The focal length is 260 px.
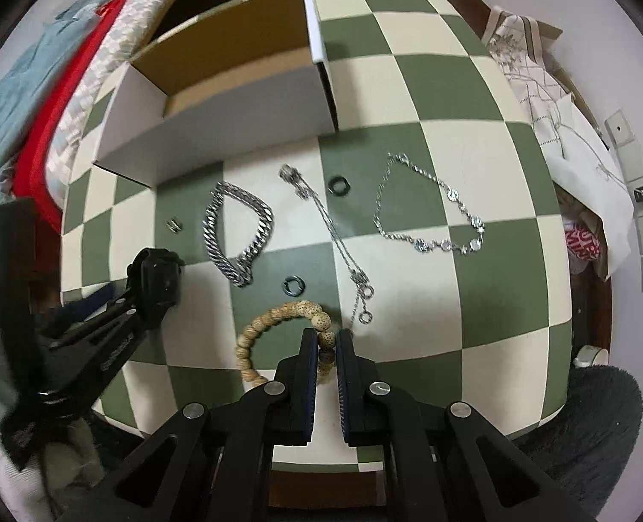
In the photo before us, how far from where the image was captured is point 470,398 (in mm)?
148

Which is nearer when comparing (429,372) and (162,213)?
(429,372)

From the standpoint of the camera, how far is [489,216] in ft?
0.52

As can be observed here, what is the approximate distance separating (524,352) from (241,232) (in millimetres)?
233

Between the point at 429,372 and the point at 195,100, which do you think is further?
the point at 195,100

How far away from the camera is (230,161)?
0.20 m

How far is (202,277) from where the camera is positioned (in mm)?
195

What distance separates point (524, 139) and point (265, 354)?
0.27 metres

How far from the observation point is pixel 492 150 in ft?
0.53

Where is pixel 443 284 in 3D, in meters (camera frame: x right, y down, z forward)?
(0.081, 0.015, 0.161)

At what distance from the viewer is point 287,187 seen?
0.621 ft

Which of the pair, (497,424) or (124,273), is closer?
(497,424)

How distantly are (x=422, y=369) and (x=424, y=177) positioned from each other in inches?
5.24

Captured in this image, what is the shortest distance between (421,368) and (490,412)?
7.4cm

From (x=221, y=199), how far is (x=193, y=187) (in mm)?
37

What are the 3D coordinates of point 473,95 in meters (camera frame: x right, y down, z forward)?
(0.132, -0.147, 0.168)

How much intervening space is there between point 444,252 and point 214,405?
0.21m

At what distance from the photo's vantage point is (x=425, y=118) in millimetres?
174

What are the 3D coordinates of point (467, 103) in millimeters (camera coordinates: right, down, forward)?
(123, -136, 168)

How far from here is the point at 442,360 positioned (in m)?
0.16

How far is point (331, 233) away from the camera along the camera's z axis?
7.06 inches
